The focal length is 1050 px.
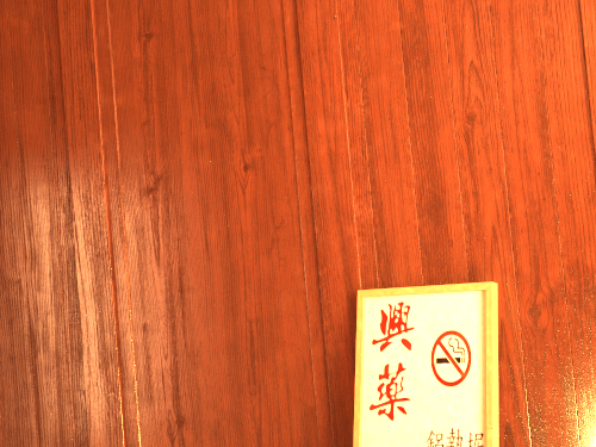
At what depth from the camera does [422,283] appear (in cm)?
285

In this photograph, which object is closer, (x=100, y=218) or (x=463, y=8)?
(x=463, y=8)

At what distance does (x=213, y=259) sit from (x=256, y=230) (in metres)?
0.16

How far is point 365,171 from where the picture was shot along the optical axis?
2.91m

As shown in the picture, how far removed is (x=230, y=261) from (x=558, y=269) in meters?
0.97

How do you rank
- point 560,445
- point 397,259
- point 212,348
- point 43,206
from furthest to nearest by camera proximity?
1. point 43,206
2. point 212,348
3. point 397,259
4. point 560,445

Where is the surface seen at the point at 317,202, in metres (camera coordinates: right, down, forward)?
(0.06, -0.06, 2.98)

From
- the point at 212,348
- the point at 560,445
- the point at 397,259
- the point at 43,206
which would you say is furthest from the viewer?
the point at 43,206

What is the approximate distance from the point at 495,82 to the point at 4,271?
1.68 m

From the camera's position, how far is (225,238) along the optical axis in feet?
10.3

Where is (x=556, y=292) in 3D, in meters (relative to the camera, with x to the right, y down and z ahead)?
(0.66, 0.18, 2.68)

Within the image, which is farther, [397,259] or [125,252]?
[125,252]

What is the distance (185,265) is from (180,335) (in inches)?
8.1

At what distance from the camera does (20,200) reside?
3.46 m

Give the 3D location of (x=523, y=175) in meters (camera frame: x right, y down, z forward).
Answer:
(0.58, -0.12, 2.70)

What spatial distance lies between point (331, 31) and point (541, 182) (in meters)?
0.73

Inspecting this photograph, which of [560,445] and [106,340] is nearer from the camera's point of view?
[560,445]

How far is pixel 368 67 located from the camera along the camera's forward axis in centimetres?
289

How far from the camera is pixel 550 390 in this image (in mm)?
2697

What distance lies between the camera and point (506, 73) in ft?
8.89

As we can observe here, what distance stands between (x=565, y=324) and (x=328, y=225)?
0.71m

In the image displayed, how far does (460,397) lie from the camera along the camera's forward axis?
8.83ft

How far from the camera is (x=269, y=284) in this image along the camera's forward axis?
3072 mm
